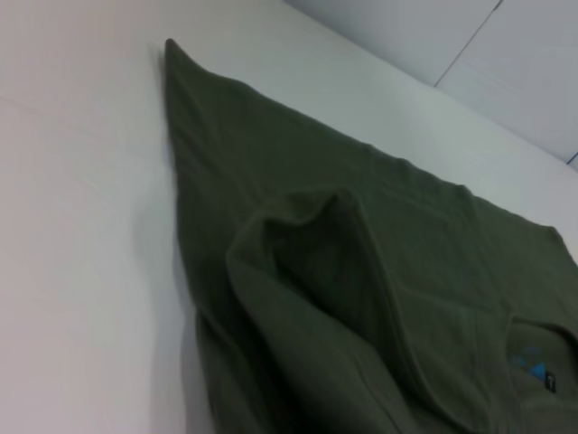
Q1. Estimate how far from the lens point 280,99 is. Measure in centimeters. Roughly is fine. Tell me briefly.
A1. From the lens, point 280,99 is about 52 centimeters away.

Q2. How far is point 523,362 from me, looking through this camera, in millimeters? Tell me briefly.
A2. The distance between the lens and point 523,362 is 390 millimeters.

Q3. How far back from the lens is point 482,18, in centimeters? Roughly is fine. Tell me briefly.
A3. The z-distance from the camera to point 482,18 is 90 centimeters.

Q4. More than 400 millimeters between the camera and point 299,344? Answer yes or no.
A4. No

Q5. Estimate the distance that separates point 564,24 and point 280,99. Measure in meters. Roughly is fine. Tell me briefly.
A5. The distance separating point 564,24 and point 280,99 is roughly 0.67 meters.

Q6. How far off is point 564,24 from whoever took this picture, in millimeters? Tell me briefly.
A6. In this image, the depth of point 564,24 is roughly 937 millimeters.

